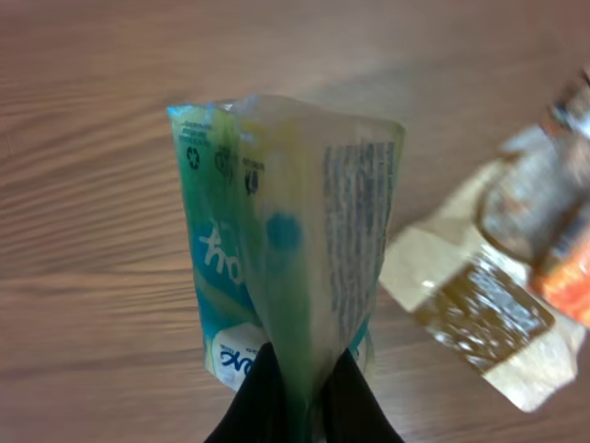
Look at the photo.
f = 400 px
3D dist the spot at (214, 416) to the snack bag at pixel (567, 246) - 11.3 in.
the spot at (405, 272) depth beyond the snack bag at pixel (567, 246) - 2.0 in.
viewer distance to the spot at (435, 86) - 10.7 in.
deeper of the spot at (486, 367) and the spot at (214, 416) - The spot at (214, 416).
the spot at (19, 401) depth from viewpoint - 13.3 in.
